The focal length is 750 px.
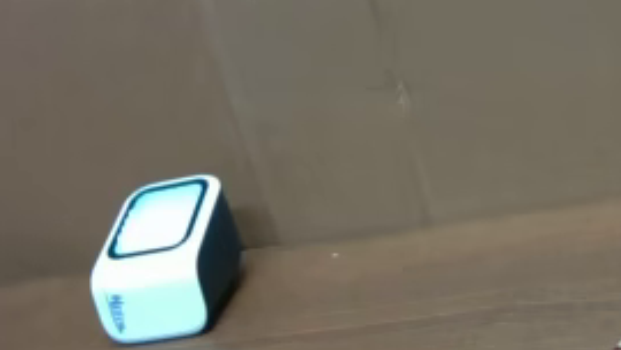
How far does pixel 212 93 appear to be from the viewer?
2.232ft

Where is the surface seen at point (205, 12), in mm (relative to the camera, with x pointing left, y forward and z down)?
(82, 653, -131)

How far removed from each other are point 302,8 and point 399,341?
28.5 centimetres

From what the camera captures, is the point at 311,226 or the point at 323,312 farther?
the point at 311,226

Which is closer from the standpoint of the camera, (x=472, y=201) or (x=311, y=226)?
(x=472, y=201)

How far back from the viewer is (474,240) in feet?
1.946

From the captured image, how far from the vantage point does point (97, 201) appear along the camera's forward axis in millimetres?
777

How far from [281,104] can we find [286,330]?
0.208m

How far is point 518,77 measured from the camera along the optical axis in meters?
0.580

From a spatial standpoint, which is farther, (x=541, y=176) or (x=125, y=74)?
(x=125, y=74)

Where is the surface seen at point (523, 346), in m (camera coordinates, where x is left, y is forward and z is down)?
(-0.129, 0.431, 0.103)

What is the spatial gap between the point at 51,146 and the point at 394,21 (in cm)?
36.7

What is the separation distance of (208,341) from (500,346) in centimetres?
23.0

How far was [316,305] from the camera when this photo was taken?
0.570m

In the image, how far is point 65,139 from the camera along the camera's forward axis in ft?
2.492

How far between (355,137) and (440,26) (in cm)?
12.0

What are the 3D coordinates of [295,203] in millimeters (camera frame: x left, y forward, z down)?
(11, 694, 27)

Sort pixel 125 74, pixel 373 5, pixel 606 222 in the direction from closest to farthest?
pixel 606 222
pixel 373 5
pixel 125 74

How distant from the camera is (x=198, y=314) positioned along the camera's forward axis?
576 millimetres

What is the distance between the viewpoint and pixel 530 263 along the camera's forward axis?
526 mm

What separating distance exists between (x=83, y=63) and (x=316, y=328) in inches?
13.46

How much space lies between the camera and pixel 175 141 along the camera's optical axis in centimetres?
71.4

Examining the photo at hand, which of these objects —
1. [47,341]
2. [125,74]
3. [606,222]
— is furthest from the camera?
[125,74]
